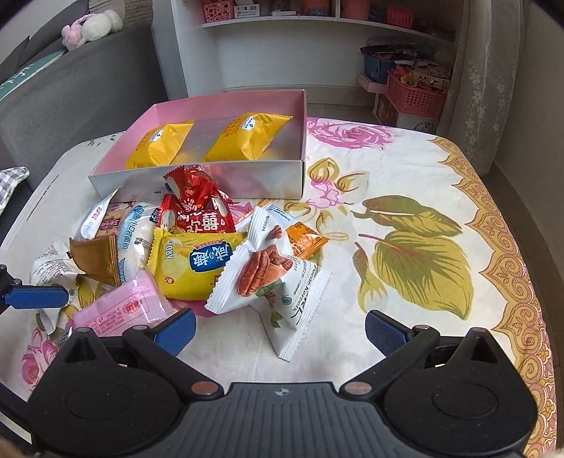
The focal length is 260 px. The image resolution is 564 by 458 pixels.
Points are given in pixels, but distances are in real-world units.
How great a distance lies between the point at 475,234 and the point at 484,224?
0.093 feet

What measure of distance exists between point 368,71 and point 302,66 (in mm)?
298

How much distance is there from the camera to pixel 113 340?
0.251 ft

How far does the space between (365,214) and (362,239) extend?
3.2 cm

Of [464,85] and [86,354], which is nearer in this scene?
[86,354]

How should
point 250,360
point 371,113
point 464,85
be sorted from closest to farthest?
1. point 250,360
2. point 464,85
3. point 371,113

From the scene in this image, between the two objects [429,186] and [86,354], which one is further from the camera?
[429,186]

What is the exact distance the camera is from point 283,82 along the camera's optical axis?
104.2 cm

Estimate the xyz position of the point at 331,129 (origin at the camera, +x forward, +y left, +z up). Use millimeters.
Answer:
(346, -70, 173)

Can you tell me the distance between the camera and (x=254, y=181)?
0.242 m

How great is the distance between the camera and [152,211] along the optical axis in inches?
9.17

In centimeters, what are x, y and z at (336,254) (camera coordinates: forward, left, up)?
(22.1, -4.5, -0.5)

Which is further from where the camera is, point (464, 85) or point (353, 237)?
point (464, 85)

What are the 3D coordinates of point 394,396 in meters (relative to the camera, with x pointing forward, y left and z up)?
(0.050, -0.026, -0.034)

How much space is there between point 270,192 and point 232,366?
0.163 meters

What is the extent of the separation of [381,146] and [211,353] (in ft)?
1.058

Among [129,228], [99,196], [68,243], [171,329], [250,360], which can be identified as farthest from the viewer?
[99,196]

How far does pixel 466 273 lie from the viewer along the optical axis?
0.663 ft

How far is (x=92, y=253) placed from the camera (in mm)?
188

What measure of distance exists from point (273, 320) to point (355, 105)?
1243 mm

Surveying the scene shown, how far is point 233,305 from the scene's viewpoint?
0.442 feet

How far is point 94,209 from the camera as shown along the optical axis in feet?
0.725

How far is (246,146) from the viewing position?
0.256 meters
